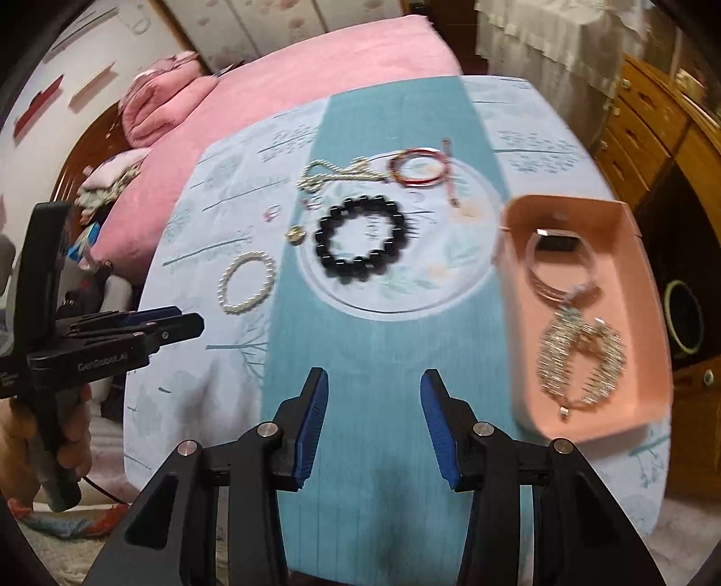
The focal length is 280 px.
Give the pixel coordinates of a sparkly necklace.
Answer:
(583, 355)

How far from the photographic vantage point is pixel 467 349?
0.200m

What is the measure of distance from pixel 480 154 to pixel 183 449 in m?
0.348

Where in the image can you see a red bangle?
[416,169]

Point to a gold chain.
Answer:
(335, 173)

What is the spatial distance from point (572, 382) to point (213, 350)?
1.099 feet

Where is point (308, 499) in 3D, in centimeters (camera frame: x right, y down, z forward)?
(-5.2, 15.5, 18.5)

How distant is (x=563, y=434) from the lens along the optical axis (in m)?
0.153

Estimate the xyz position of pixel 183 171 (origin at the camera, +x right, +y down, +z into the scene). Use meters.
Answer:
(-0.683, -0.504, 0.733)

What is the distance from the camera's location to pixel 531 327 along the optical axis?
190 millimetres

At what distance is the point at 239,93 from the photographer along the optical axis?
93.8cm

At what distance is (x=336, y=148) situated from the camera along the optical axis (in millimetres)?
320

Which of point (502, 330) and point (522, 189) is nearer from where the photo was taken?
point (502, 330)

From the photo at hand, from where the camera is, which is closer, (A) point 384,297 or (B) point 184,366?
(A) point 384,297

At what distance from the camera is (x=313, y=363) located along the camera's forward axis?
8.87 inches

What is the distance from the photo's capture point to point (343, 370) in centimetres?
21.7

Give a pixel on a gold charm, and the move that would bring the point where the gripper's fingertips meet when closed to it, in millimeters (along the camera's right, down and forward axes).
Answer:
(295, 235), offset (-81, -115, 145)

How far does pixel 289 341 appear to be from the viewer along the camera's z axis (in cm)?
23.8

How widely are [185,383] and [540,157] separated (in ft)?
1.590

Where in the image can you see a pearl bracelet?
(247, 283)

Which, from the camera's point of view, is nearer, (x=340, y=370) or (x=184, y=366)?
(x=340, y=370)

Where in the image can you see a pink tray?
(639,288)

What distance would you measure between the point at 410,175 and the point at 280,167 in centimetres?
19.0
